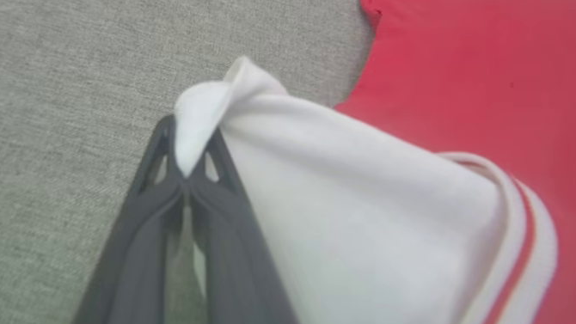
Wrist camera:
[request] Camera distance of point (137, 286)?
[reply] 62 millimeters
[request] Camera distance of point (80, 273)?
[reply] 115 millimeters
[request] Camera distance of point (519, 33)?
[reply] 247 millimeters
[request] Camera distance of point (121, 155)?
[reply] 133 millimeters
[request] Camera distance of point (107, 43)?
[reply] 150 millimeters
